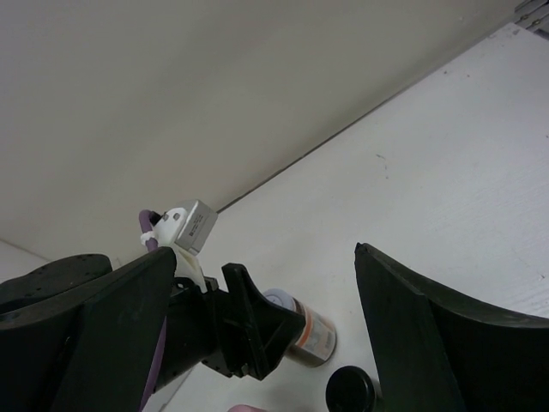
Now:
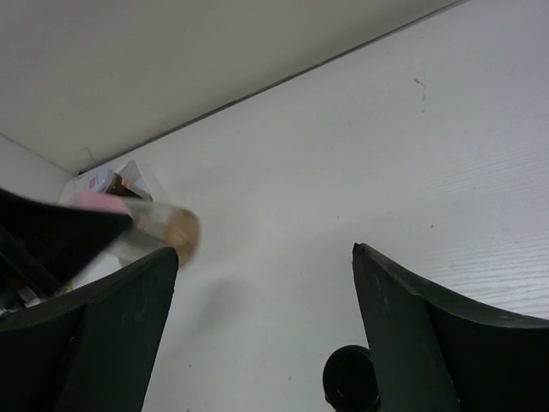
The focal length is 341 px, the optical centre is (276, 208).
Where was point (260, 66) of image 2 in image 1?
[255, 166]
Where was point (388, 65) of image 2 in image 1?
[355, 148]
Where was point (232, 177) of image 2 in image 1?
[244, 260]
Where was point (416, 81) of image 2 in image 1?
[378, 156]
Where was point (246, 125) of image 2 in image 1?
[251, 215]
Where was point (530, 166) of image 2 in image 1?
[474, 204]
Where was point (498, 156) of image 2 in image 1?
[449, 202]
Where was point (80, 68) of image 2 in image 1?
[111, 192]
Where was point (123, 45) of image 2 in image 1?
[144, 170]
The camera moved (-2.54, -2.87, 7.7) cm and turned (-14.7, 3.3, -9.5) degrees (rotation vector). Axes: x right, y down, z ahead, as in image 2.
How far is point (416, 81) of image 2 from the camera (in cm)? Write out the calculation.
In image 1: (378, 156)
Lens distortion: small
With the camera's turn undone = (378, 156) rotated by (14.7, -3.3, 9.5) degrees = (378, 80)
Disparity in x = 378 - 416 = -38 px
Pixels from centre = 378 - 276 = 102 px
Depth = (focal length * move right - pixels from centre * move ahead) / disparity = (341 * (-2.54) - 102 * 7.7) / (-38) = (-866.14 - 785.4) / (-38) = -1651.54 / (-38) = 43.5 cm
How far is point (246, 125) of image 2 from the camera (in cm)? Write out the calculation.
In image 1: (251, 215)
Lens distortion: small
With the camera's turn undone = (251, 215) rotated by (14.7, -3.3, 9.5) degrees = (237, 120)
Disparity in x = 237 - 246 = -9 px, too small to triangulate
Depth ≈ 57.2 cm
